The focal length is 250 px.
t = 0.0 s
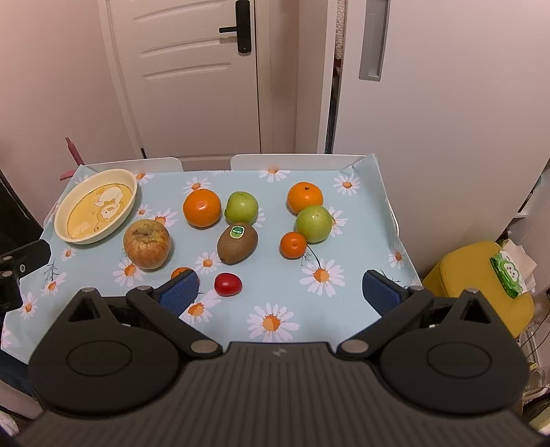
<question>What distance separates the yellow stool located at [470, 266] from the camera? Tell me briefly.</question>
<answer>Looks like 69.2 cm.</answer>
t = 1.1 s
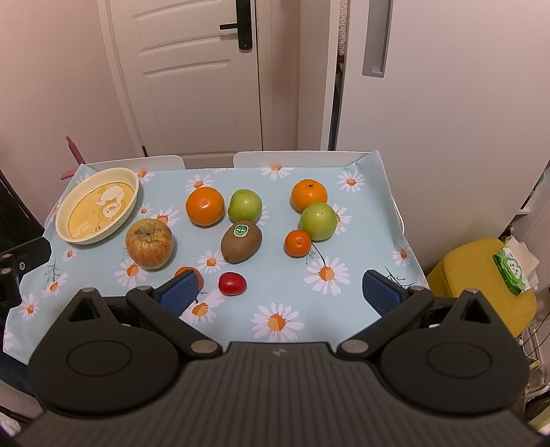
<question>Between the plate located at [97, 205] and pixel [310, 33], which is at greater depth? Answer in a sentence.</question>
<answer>Pixel [310, 33] is farther.</answer>
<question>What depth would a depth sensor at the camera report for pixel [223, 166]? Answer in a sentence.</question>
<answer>I'd say 158.0 cm.</answer>
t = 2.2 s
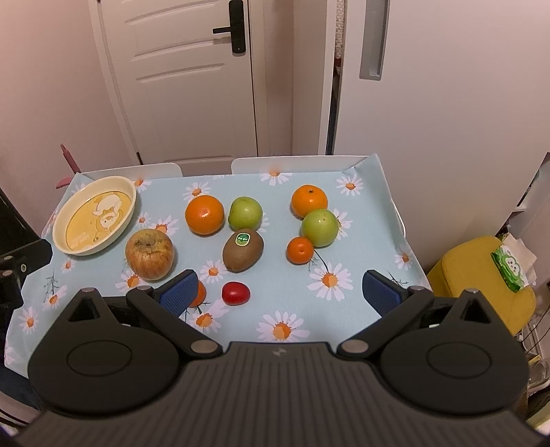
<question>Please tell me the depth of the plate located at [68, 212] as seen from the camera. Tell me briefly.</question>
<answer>Estimated at 40.6 cm.</answer>
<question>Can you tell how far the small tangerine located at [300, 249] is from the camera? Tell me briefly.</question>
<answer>Approximately 34.1 cm.</answer>
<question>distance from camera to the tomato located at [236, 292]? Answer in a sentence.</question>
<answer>Its depth is about 30.2 cm.</answer>
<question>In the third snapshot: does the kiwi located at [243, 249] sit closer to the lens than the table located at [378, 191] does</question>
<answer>yes</answer>
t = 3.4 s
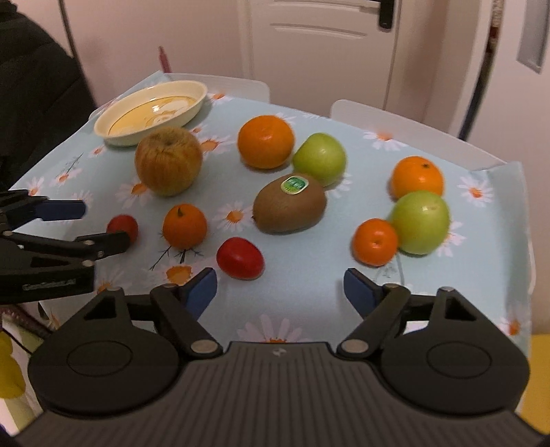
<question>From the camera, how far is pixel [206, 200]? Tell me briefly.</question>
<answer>Looks like 25.2 cm.</answer>
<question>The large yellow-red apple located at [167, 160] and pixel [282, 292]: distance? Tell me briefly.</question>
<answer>Somewhere around 15.1 cm.</answer>
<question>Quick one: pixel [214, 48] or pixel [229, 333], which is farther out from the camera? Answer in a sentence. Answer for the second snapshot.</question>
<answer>Pixel [214, 48], it's more distant.</answer>
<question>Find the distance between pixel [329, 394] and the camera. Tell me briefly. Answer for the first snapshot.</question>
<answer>4.1 cm from the camera.</answer>
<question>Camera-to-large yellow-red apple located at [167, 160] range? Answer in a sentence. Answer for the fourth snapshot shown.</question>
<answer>I'd estimate 21.5 cm.</answer>
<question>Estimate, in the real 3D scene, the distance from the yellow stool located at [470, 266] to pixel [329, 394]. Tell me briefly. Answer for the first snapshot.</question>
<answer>94.1 cm</answer>
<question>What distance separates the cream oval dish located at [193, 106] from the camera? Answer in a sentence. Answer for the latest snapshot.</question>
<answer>The cream oval dish located at [193, 106] sits about 32.7 cm away.</answer>
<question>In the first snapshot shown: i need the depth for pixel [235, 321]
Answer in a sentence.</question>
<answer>It's about 29.6 cm away.</answer>
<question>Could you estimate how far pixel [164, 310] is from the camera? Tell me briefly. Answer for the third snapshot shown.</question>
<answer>Depth: 7.3 cm.</answer>
